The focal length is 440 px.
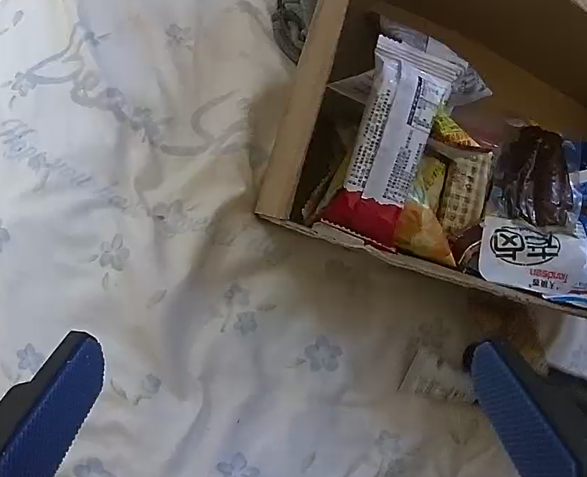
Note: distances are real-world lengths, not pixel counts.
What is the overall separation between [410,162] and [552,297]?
0.402 feet

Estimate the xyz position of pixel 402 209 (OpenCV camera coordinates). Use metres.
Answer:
(0.055, -0.015, 0.219)

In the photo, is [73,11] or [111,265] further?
[73,11]

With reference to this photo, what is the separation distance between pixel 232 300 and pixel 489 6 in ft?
0.821

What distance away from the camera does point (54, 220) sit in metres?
0.227

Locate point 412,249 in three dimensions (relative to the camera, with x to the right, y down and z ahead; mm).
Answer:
(68, 7, 247)

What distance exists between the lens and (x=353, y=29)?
0.915 feet

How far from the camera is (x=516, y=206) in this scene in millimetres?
254

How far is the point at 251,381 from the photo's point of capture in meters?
0.232

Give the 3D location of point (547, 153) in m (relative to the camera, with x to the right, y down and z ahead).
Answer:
(0.175, -0.056, 0.265)

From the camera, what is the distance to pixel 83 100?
0.256 meters

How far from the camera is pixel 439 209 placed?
277 mm

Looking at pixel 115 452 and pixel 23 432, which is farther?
pixel 115 452

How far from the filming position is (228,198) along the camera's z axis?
257 millimetres

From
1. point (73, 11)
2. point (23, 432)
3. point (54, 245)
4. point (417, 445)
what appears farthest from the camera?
point (73, 11)

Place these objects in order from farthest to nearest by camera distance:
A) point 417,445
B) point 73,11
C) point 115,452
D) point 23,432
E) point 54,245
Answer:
point 73,11 → point 417,445 → point 54,245 → point 115,452 → point 23,432

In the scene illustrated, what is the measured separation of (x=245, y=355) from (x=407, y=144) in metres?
0.140

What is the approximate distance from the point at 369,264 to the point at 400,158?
0.086 meters

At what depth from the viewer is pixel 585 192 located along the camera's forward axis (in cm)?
27.8

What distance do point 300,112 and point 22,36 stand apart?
23.9 cm

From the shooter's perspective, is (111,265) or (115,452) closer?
(115,452)

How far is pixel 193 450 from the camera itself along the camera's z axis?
208 millimetres

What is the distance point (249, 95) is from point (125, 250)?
136 mm
